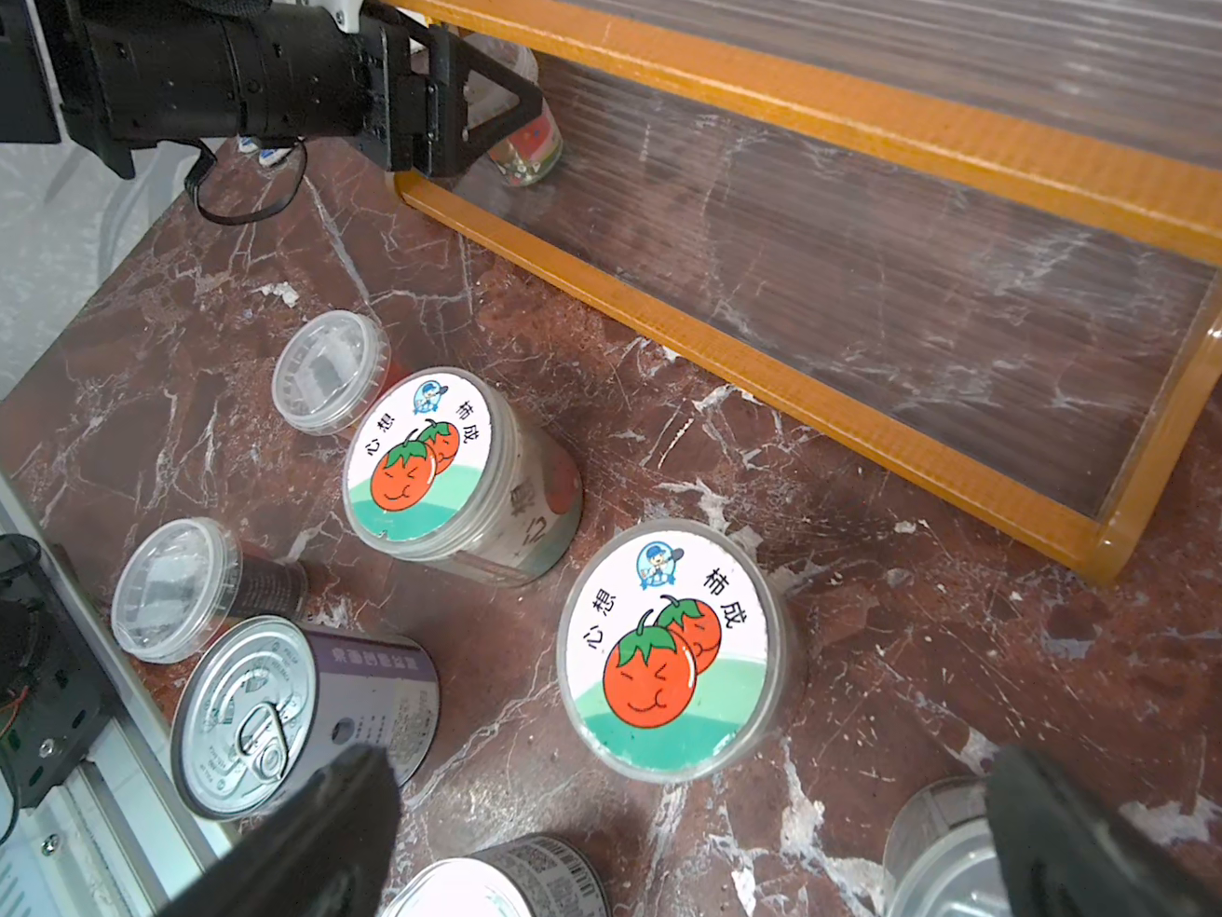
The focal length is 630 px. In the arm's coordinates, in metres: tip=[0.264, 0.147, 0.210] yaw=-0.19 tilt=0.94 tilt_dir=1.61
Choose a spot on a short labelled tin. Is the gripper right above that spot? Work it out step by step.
Short labelled tin: pixel (291, 693)
Where the gripper would land: (825, 745)
Offset right in the image ≈ -0.215 m
Offset up in the image ≈ 0.016 m
Image right, in the arm's axes = (cos(yaw), sin(yaw)) = (cos(-0.19), sin(-0.19)) = (0.982, -0.189)
Image up, in the arm's axes = (-sin(yaw), cos(yaw)) = (0.189, 0.982)
Move = offset right · image right + offset up · image up = -0.215 · (0.982, -0.189) + 0.016 · (0.189, 0.982) = (-0.208, 0.056) m
New position = tip + move = (0.264, 0.147) + (-0.208, 0.056) = (0.056, 0.203) m
Length of the move = √((-0.208)² + 0.056²) = 0.215 m
Lined up (within 0.02 m)? 0.215 ≥ 0.02, so no
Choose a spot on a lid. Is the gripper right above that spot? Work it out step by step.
Lid: pixel (179, 581)
Where the gripper would land: (825, 745)
Offset right in the image ≈ -0.330 m
Offset up in the image ≈ 0.068 m
Image right, in the arm's axes = (cos(yaw), sin(yaw)) = (cos(-0.19), sin(-0.19)) = (0.982, -0.189)
Image up, in the arm's axes = (-sin(yaw), cos(yaw)) = (0.189, 0.982)
Move = offset right · image right + offset up · image up = -0.330 · (0.982, -0.189) + 0.068 · (0.189, 0.982) = (-0.311, 0.129) m
New position = tip + move = (0.264, 0.147) + (-0.311, 0.129) = (-0.047, 0.276) m
Length of the move = √((-0.311)² + 0.129²) = 0.337 m
Lined up (within 0.02 m)? 0.337 ≥ 0.02, so no
